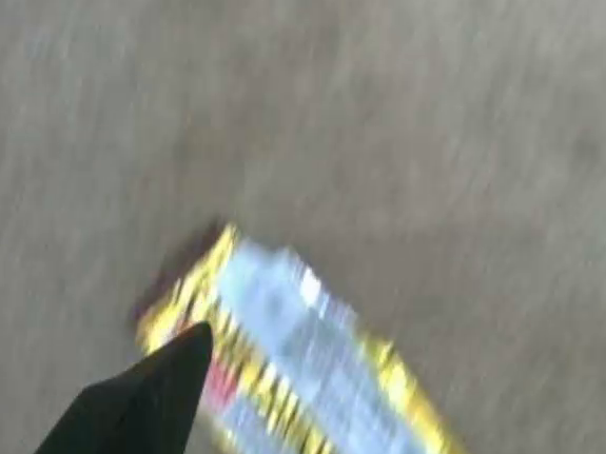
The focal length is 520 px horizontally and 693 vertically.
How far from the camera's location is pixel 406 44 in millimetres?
260

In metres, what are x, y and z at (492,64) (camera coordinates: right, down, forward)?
(0.098, -0.063, 0.262)

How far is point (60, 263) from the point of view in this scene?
0.750ft

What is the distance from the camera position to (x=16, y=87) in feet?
0.795

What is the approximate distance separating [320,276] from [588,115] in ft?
0.518

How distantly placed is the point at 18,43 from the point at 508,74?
228 mm

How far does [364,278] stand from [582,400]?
4.48 inches

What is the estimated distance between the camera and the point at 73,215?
233 millimetres

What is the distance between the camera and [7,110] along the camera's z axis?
240 mm

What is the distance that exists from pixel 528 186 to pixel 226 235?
0.484 ft

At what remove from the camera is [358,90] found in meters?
0.253

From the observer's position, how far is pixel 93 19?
0.824 ft

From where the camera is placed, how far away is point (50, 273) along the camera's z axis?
8.96 inches

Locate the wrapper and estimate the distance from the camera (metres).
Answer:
[349,438], 0.217 metres

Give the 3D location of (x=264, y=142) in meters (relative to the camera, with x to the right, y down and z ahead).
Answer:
(-0.017, -0.029, 0.245)
